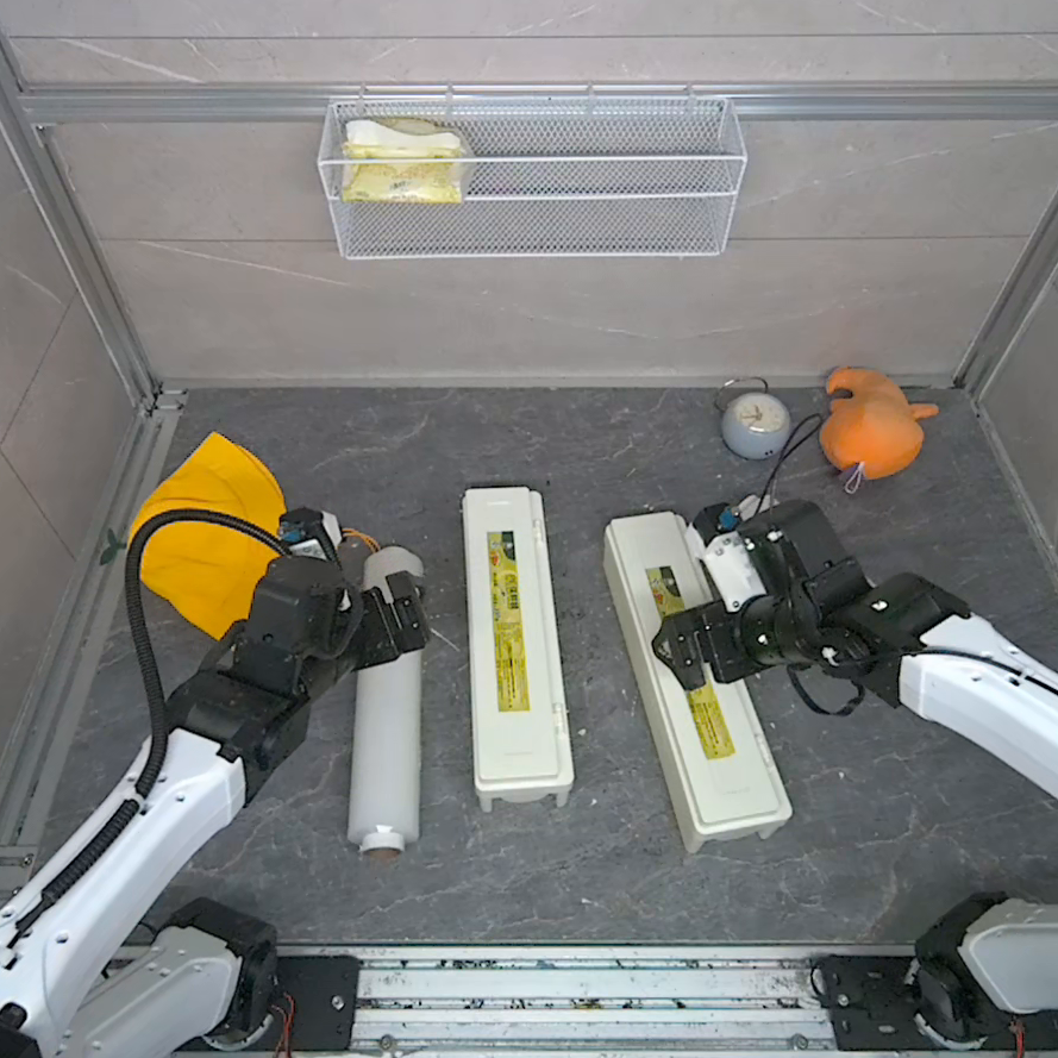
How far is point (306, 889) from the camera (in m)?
0.815
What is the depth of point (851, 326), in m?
1.197
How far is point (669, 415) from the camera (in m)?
1.200
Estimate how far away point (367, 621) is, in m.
0.733
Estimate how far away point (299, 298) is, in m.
1.143
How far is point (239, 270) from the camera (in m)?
1.123
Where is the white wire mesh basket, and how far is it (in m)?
(680, 187), 0.896 m
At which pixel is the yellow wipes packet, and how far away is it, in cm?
(388, 160), 88.9 cm
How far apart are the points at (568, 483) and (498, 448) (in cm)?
11.0
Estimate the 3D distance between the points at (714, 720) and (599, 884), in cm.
18.9
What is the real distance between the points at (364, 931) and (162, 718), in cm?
36.0
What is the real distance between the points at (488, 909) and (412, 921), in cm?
7.1
